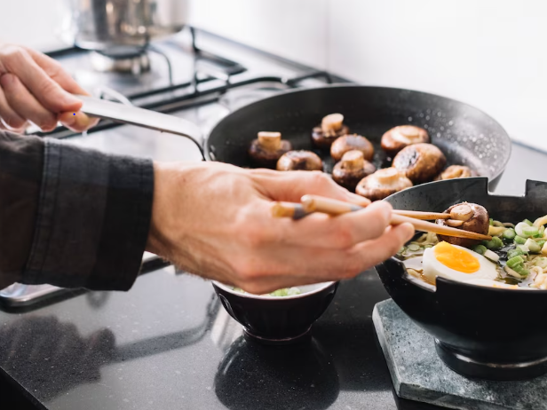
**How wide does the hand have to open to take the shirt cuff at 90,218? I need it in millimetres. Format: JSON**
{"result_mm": 90}

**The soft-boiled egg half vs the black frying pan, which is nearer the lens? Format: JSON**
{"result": "soft-boiled egg half"}

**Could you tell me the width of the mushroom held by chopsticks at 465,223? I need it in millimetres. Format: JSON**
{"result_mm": 34}

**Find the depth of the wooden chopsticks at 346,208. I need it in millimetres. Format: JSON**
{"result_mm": 766}

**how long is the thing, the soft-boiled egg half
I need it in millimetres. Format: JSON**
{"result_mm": 57}

